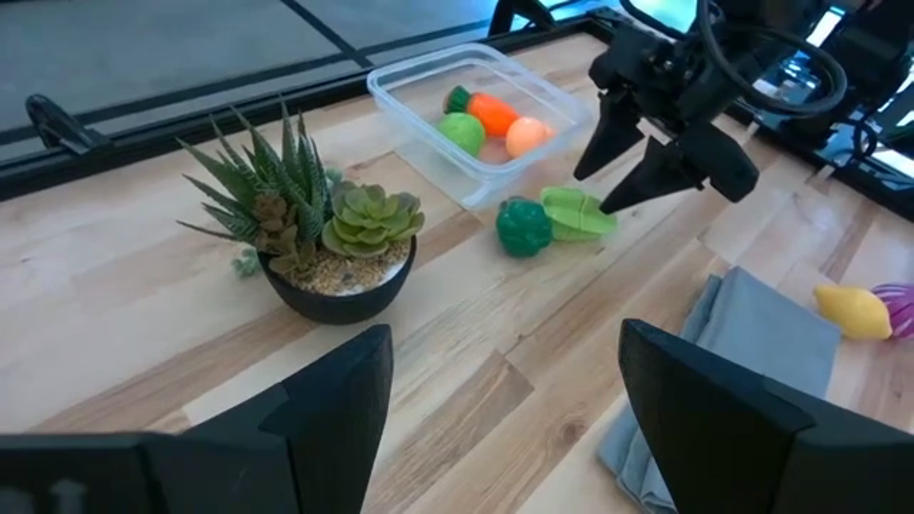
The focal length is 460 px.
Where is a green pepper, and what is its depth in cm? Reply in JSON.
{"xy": [521, 223], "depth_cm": 38.2}
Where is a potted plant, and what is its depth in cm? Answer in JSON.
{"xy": [329, 229], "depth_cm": 28.7}
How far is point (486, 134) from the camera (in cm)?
49.9
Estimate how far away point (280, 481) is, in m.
0.06
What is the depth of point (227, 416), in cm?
6.4
